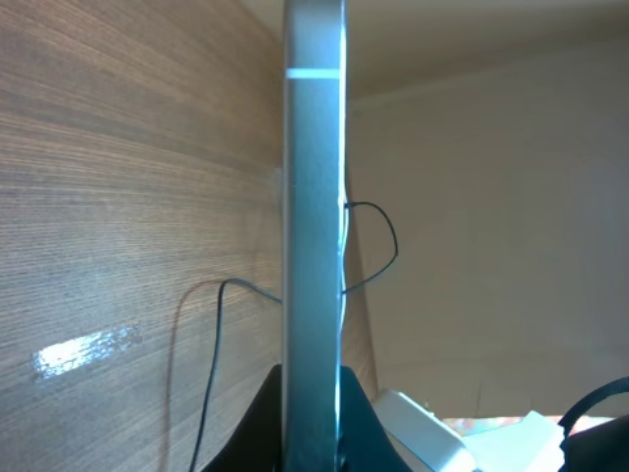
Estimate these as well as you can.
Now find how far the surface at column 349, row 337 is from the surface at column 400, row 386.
Around 25.9 cm

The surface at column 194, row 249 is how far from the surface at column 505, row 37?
Around 77.2 cm

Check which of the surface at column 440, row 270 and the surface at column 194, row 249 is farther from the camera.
The surface at column 440, row 270

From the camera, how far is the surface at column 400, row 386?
Around 102.2 cm

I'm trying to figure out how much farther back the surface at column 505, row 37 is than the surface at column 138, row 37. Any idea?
Around 47.2 cm

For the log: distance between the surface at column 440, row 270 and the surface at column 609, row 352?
Around 37.5 cm

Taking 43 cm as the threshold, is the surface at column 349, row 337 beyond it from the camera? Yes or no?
Yes

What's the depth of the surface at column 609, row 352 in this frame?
Around 87.1 cm

